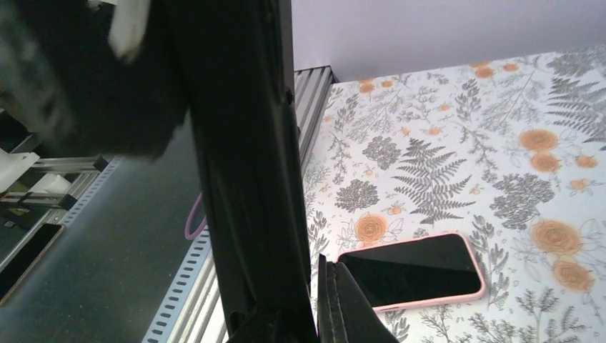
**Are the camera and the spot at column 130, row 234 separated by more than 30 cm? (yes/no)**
yes

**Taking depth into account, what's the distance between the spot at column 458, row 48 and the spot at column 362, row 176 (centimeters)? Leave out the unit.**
35.2

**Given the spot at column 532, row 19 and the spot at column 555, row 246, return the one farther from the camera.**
spot at column 532, row 19

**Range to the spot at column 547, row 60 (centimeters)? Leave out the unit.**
49.2

